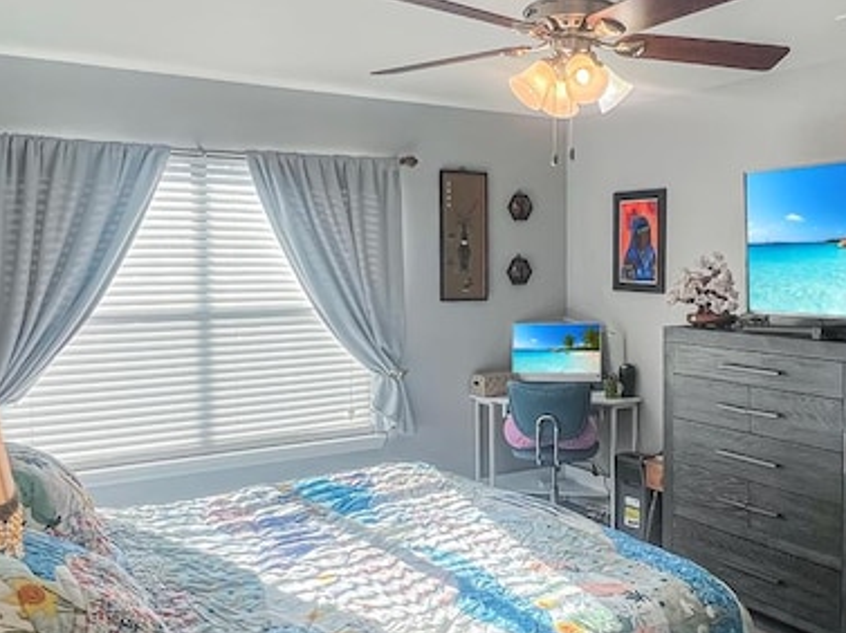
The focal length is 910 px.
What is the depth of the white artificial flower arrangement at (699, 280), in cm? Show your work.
Edges: (666, 292), (738, 292)
Real span: about 33.1 cm
Apparent span = 738 - 666 = 72 px
Distance from the camera = focal length * real span / apparent span = 910 * 33.1 / 72 = 418.3 cm
